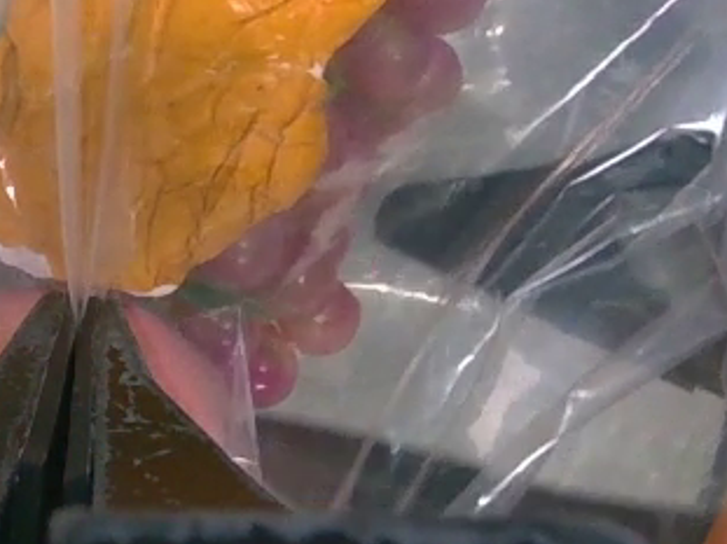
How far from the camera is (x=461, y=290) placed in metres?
0.216

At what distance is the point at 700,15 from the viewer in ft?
0.812

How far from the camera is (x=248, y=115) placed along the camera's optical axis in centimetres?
16.1

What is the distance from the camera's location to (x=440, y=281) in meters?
0.216

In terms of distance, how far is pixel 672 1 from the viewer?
0.247m

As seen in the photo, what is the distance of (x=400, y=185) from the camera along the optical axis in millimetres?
209

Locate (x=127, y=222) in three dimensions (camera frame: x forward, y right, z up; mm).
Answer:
(160, -38, 8)

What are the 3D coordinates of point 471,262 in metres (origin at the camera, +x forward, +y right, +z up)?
(0.215, 0.020, 0.002)

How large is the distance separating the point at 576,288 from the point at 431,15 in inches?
2.43

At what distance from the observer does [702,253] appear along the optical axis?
7.86 inches

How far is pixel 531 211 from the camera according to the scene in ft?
0.694

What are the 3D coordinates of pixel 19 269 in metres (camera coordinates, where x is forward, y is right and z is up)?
(0.161, -0.057, 0.000)

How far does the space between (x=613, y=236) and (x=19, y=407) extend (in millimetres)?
138

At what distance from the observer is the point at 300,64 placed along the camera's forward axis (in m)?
0.161

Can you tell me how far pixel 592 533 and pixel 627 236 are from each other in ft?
0.568
